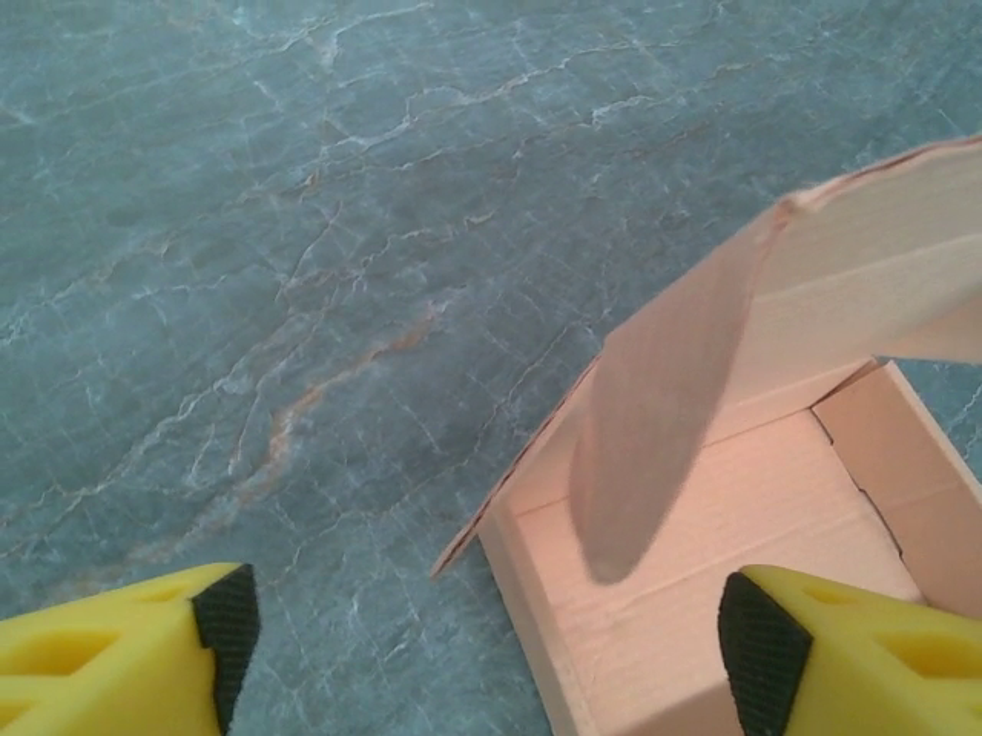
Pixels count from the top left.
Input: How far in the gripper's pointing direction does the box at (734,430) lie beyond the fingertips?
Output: Around 12.9 cm to go.
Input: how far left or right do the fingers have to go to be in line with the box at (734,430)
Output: 9.3 cm right, approximately.
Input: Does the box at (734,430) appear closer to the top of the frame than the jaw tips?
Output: Yes.
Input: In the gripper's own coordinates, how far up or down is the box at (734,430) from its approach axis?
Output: You'd move 4.9 cm down.
